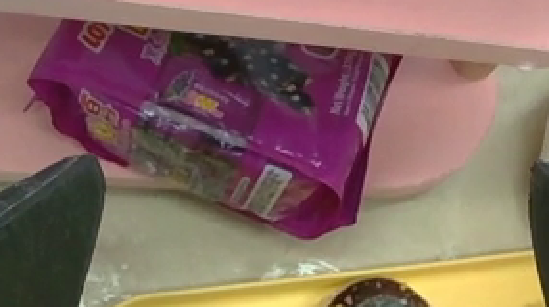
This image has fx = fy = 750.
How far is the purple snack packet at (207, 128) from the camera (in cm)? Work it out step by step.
Actual size ≈ 15.2 cm
Edges: (47, 109), (369, 149)
Size in pixels = √((369 − 47)² + (149 − 109)²) = 324 px
Distance from the camera = focal length × actual size ÷ size in pixels = 750 × 15.2 ÷ 324 = 35.2 cm
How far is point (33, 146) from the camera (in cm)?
37.0
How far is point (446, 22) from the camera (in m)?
0.279
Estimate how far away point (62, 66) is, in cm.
32.8
